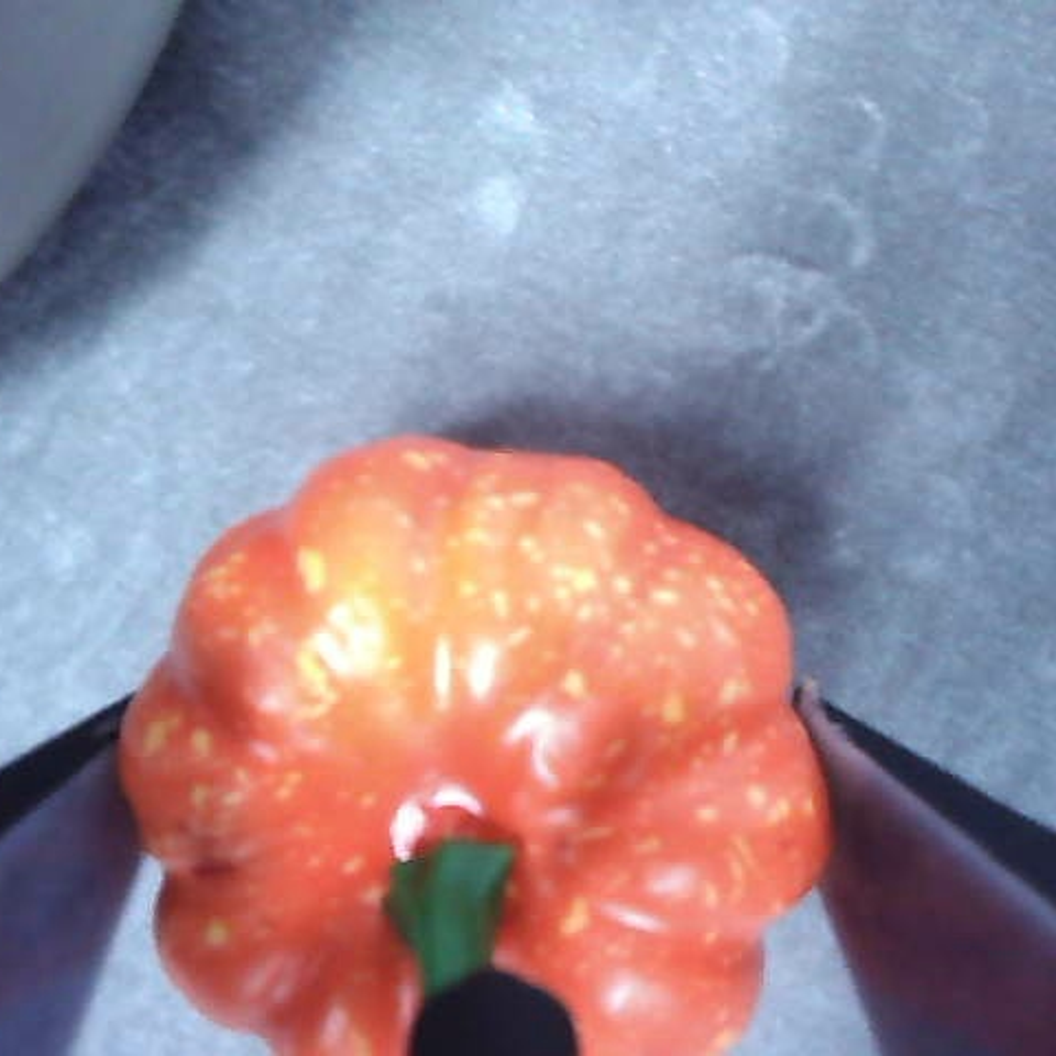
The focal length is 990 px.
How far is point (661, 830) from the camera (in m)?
0.10
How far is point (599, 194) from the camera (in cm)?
15.6
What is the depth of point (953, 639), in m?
0.15
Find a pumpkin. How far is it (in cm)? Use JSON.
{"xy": [471, 735], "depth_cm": 9.9}
